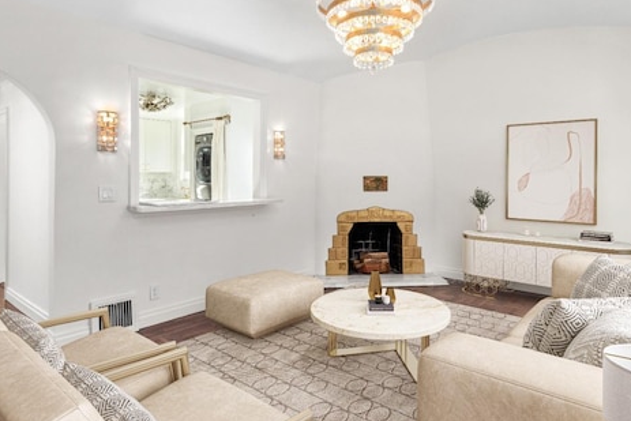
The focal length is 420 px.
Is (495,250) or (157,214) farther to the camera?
(495,250)

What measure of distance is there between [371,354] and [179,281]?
80.5 inches

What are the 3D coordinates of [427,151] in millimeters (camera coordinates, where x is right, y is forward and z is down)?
(1497, 5648, -796)

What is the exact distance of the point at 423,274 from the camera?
5705 millimetres

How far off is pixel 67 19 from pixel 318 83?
127 inches

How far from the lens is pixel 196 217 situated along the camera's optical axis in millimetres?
4313

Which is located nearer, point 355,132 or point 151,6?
point 151,6

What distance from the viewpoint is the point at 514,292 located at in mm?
5154

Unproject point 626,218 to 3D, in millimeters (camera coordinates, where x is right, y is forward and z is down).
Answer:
(3246, 4488, 78)

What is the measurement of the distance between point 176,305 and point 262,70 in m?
2.83

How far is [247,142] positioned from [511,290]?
389 centimetres

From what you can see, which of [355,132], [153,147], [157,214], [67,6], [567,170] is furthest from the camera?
[153,147]

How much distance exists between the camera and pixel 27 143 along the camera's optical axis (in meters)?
4.06

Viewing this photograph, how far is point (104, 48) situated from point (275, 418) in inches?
129

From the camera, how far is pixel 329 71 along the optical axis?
534 centimetres

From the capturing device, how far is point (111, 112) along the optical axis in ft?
11.3

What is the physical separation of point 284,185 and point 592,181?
346cm

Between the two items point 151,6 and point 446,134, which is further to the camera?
point 446,134

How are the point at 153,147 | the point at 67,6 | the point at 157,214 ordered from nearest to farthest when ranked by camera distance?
the point at 67,6
the point at 157,214
the point at 153,147

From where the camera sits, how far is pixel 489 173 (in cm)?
527

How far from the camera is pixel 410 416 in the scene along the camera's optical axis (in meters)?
2.41

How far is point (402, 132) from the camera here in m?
5.63

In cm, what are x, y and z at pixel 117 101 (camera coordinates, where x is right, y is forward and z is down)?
(-172, 354, -95)
